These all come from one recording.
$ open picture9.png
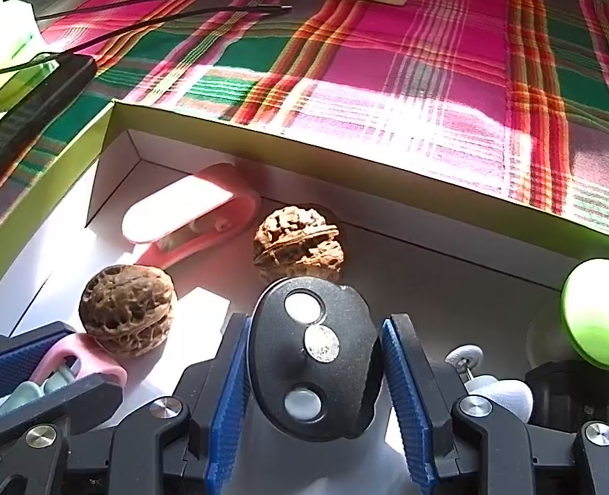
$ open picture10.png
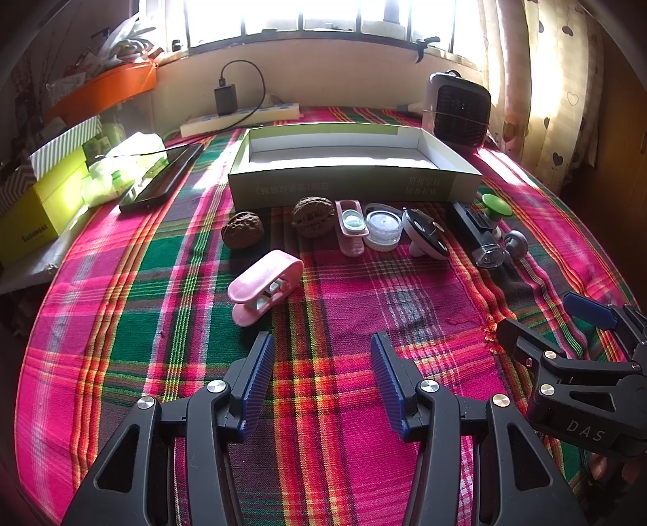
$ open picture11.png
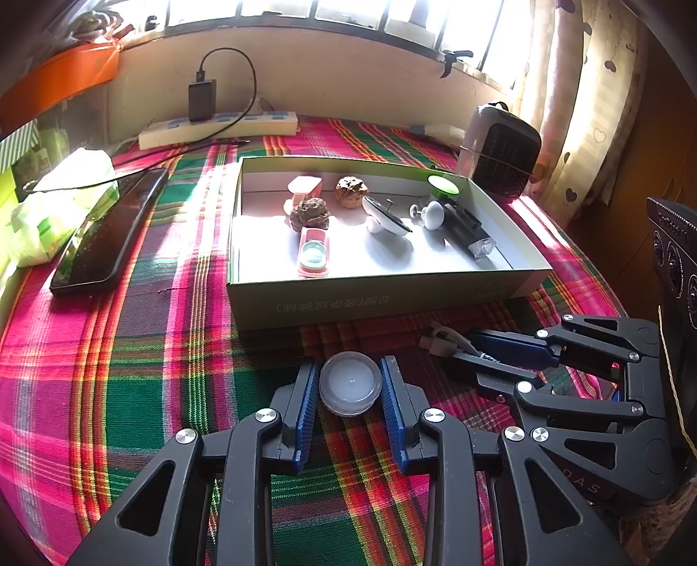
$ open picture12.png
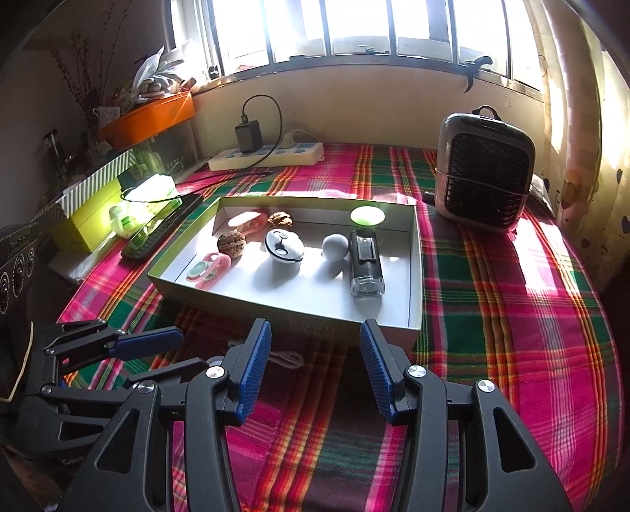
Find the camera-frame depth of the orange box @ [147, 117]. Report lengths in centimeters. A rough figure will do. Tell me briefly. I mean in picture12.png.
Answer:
The depth is 36 cm.
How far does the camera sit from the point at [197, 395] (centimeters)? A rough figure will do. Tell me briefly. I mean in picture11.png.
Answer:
About 11 cm from the camera.
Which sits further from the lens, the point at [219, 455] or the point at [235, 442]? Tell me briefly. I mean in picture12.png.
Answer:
The point at [235, 442] is farther.
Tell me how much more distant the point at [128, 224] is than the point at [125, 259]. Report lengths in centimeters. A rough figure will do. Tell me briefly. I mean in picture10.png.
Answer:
It's 3 cm deeper.
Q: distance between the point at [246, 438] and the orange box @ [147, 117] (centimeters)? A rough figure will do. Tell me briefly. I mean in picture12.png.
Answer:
They're about 58 cm apart.
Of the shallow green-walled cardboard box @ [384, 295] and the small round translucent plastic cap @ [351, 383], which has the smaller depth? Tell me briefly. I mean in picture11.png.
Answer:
The small round translucent plastic cap, I think.
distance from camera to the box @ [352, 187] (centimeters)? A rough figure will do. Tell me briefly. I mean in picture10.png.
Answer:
I'd say 20 cm.
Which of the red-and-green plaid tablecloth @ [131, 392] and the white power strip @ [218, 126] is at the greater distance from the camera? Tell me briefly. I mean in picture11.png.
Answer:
The white power strip is further.
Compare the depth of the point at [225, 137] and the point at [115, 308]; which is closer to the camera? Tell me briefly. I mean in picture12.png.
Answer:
That's the point at [115, 308].
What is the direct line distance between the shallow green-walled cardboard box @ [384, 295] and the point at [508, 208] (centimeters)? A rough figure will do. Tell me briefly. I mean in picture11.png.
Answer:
Roughly 33 cm.
